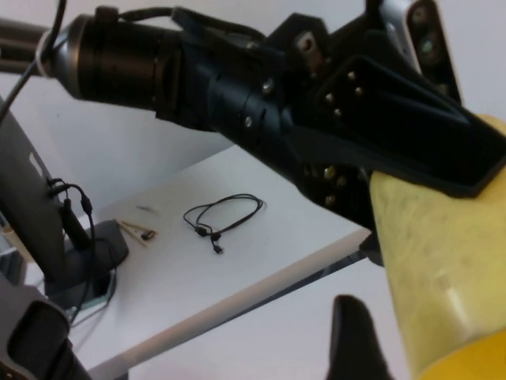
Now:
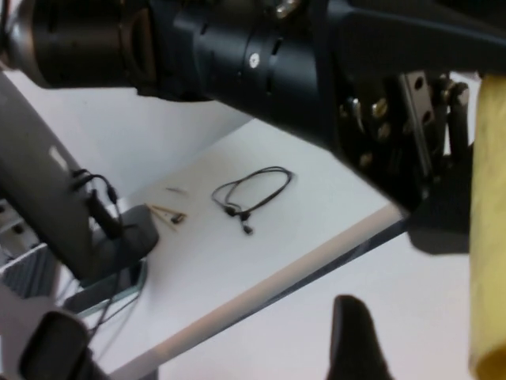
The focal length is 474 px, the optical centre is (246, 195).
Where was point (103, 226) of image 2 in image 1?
[73, 237]
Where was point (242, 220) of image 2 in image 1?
[212, 240]
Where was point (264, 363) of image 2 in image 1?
[231, 368]
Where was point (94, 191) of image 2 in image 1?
[67, 200]
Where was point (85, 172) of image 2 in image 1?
[60, 181]
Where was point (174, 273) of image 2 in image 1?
[143, 285]
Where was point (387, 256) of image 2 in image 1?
[348, 279]
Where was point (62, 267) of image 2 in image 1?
[25, 275]
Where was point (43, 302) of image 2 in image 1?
[30, 290]
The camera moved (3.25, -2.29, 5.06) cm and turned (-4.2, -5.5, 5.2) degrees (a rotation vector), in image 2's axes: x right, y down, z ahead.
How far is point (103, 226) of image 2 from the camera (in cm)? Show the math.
In image 1: (73, 237)
Lens distortion: small
With the camera's turn undone = (73, 237) rotated by (4.2, 5.5, -5.2) degrees = (126, 214)
Shift in x = 126 − 103 = 23 px
Pixels from centre = 126 − 246 = -120 px
Depth = (focal length × move right − pixels from centre × move ahead) / shift = (474 × 3.25 − (-120) × 5.06) / 23 = (1540.5 − (-607.2)) / 23 = 2147.7 / 23 = 93.4 cm
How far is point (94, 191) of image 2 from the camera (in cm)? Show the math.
In image 1: (67, 200)
Lens distortion: small
With the camera's turn undone = (67, 200) rotated by (4.2, 5.5, -5.2) degrees = (117, 179)
Shift in x = 117 − 94 = 23 px
Pixels from centre = 117 − 246 = -129 px
Depth = (focal length × move right − pixels from centre × move ahead) / shift = (474 × 3.25 − (-129) × 5.06) / 23 = (1540.5 − (-652.74)) / 23 = 2193.24 / 23 = 95.4 cm
